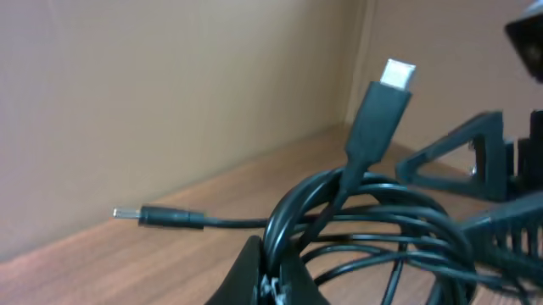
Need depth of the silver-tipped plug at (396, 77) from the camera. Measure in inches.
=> Its depth is about 3.3 inches.
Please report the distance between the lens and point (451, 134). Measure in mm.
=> Estimated at 196 millimetres.
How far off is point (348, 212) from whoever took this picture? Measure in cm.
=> Approximately 10.4 centimetres.
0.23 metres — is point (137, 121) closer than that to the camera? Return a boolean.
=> False
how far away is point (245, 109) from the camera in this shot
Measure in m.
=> Somewhere near 0.701 metres.
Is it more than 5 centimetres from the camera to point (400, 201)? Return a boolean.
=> True
